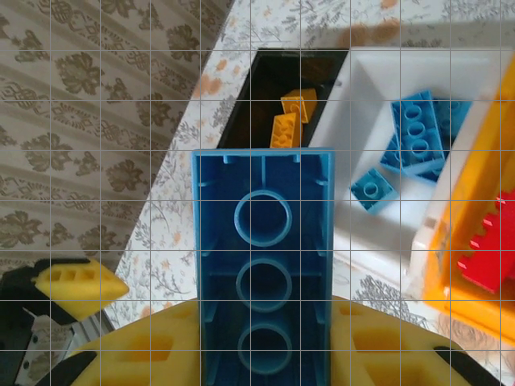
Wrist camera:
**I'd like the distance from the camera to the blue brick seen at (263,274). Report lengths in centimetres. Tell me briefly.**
The blue brick seen at (263,274) sits about 9.0 cm away.

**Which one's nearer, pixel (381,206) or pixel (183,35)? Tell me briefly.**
The closer one is pixel (381,206).

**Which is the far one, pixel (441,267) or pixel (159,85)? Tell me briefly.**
Pixel (159,85) is more distant.

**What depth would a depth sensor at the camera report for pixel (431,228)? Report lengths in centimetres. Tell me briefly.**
That's 20.4 cm.

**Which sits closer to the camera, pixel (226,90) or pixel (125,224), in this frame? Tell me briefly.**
That would be pixel (226,90).

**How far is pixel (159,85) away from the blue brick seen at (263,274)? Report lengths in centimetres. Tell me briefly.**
Around 59.5 cm, point to point.

